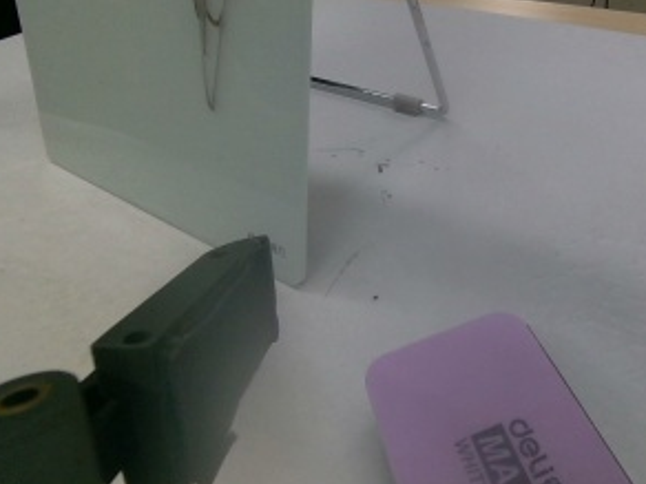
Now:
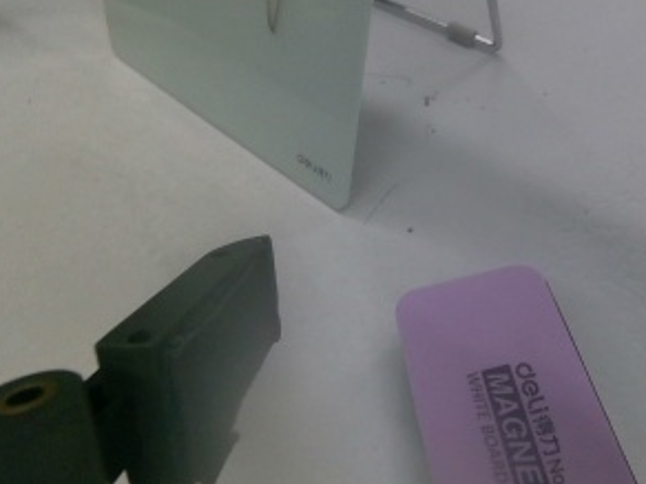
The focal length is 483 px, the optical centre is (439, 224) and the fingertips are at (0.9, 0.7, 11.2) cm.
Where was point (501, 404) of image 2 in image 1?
[499, 472]
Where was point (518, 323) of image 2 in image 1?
[505, 375]
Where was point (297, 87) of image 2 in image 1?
[241, 162]
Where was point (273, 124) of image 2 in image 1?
[218, 206]
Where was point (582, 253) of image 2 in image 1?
[561, 296]
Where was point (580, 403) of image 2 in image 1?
[587, 458]
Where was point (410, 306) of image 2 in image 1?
[380, 371]
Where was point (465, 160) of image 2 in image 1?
[426, 219]
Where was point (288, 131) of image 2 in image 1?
[235, 210]
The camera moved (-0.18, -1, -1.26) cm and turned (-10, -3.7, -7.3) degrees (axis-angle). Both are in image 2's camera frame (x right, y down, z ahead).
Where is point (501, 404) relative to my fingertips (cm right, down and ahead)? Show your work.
Same point in image 1: (499, 472)
Lens distortion: small
Without the rotation = (499, 472) rotated by (10, 3.7, 7.3) degrees = (501, 382)
Shift in y = 382 - 404 = -22 px
Pixels from centre = 382 - 224 = 158 px
Depth = (focal length × move down - pixels from centre × move ahead) / shift = (483 × (-1) - 158 × (-1.26)) / (-22) = (-483 - (-199.08)) / (-22) = -283.92 / (-22) = 12.9 cm
Right of the camera = (x - centre x) × depth / focal length = (501 - 439) × 12.9 / 483 = 1.7 cm
Down from the camera = (y - centre y) × depth / focal length = (404 - 224) × 12.9 / 483 = 4.8 cm
Offset = (right, down, depth) - fingertips = (1.7, 4.8, 12.9) - (0.9, 0.7, 11.2) = (0.8, 4.1, 1.7) cm
Between the fingers? no
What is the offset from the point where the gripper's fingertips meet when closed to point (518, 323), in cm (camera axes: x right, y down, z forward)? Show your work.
Same point in image 1: (505, 375)
Lens distortion: small
Without the rotation = (505, 375) rotated by (10, 3.7, 7.3) degrees = (520, 296)
Shift in y = 296 - 323 = -27 px
Pixels from centre = 296 - 224 = 72 px
Depth = (focal length × move down - pixels from centre × move ahead) / shift = (483 × (-1) - 72 × (-1.26)) / (-27) = (-483 - (-90.72)) / (-27) = -392.28 / (-27) = 14.5 cm
Right of the camera = (x - centre x) × depth / focal length = (518 - 439) × 14.5 / 483 = 2.4 cm
Down from the camera = (y - centre y) × depth / focal length = (323 - 224) × 14.5 / 483 = 3.0 cm
Offset = (right, down, depth) - fingertips = (2.4, 3.0, 14.5) - (0.9, 0.7, 11.2) = (1.5, 2.3, 3.3) cm
Between the fingers? no
